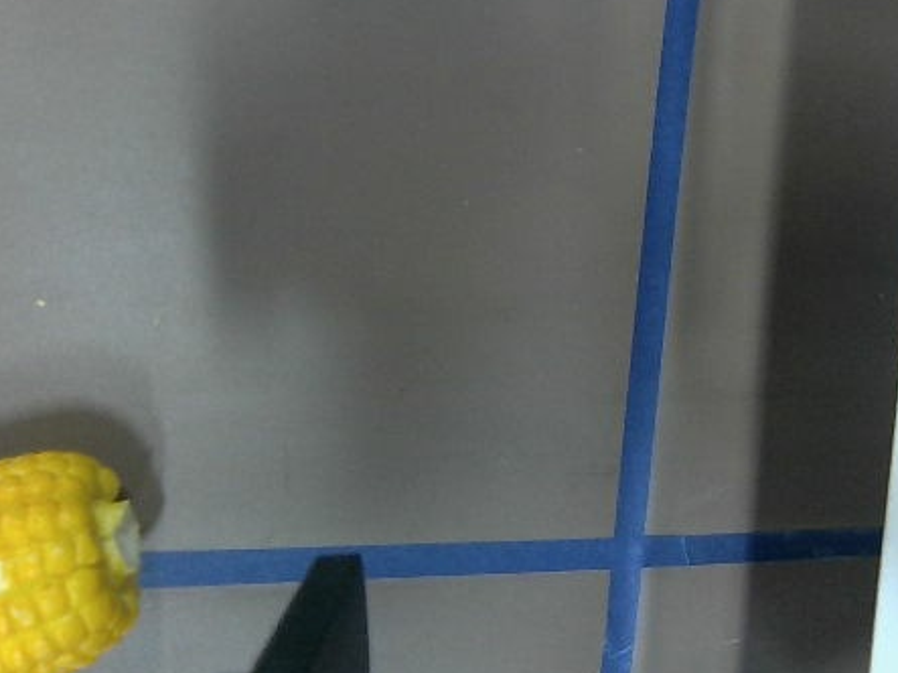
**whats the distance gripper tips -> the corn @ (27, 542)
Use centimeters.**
13.1

